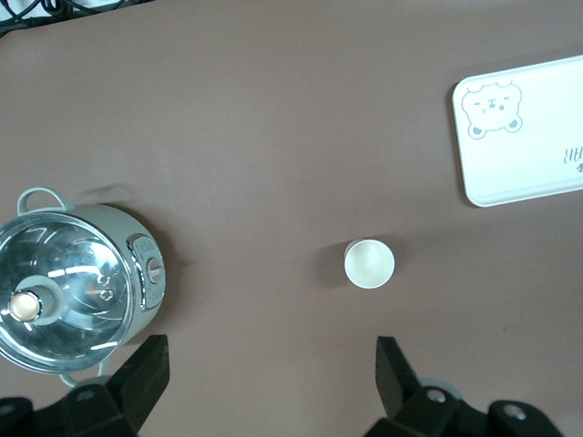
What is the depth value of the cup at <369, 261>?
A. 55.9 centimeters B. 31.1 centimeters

A. 55.9 centimeters

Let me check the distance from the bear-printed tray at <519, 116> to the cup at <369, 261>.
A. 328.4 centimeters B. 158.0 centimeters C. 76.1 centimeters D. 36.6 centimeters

D. 36.6 centimeters

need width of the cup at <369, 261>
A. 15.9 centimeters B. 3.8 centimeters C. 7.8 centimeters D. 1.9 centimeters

C. 7.8 centimeters

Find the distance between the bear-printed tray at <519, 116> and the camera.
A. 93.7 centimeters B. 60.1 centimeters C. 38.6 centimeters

B. 60.1 centimeters

